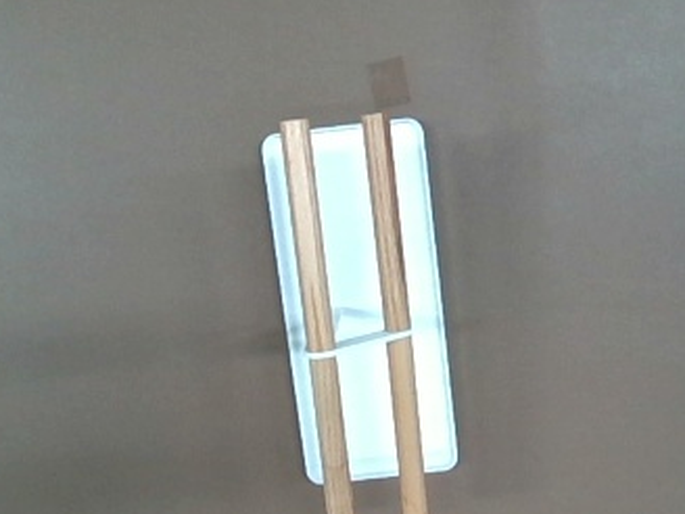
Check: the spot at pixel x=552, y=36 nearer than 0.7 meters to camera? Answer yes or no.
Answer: Yes.
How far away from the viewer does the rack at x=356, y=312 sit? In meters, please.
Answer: 0.513 meters.
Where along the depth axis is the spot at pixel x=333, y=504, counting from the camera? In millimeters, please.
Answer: 428 millimeters.
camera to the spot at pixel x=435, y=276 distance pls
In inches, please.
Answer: 21.1 inches.
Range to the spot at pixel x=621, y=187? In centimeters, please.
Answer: 53.2 centimeters.
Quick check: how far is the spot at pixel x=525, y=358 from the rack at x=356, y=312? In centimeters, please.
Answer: 12.5 centimeters.
